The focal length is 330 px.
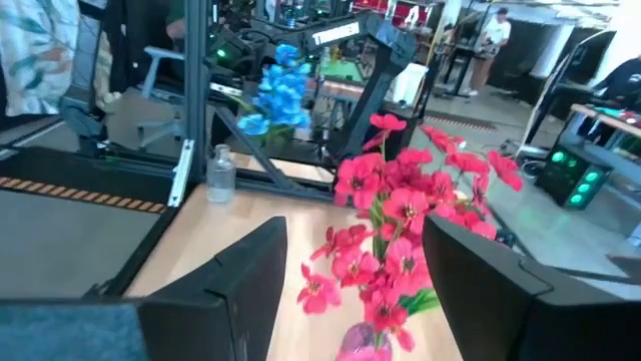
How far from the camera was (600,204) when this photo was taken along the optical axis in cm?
311.0

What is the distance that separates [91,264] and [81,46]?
119.8 cm

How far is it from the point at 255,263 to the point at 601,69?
15.224 feet

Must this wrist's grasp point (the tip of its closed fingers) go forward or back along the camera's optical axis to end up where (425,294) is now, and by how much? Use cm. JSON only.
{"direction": "forward", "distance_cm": 17.0}

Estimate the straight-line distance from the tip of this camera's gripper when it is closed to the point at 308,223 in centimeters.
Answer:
62.3

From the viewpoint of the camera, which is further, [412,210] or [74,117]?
[74,117]

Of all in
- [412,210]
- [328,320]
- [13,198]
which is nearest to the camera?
[412,210]

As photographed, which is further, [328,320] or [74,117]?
[74,117]

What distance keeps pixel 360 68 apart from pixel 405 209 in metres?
2.034

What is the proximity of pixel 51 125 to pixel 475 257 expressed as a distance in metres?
3.301

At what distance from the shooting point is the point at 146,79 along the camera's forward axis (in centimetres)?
220.2

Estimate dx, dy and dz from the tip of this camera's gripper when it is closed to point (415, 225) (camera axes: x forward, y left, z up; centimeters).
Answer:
(11.6, -5.6, -1.4)

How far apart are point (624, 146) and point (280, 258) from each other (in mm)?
4129

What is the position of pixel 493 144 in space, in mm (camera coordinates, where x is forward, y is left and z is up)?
(4167, -2251, 436)

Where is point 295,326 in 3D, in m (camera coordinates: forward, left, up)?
(0.494, 0.036, -0.227)

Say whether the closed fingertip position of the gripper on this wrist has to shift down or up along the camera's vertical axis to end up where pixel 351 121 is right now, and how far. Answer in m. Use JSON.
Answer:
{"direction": "up", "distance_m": 0.146}

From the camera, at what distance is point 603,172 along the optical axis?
2903 mm

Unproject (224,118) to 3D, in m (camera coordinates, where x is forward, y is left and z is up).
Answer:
(0.712, 0.209, 0.131)

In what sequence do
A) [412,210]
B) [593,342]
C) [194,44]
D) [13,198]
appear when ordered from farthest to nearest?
[13,198] → [194,44] → [412,210] → [593,342]

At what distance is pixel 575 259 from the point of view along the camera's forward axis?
2.367m

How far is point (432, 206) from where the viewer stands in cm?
24.8

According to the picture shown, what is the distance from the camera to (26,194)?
5.948 feet

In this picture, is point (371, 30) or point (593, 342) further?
point (371, 30)

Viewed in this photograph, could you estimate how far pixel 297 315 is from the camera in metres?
0.511

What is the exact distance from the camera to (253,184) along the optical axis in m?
0.805

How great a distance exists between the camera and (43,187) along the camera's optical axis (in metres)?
1.882

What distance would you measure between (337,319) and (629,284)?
275.3cm
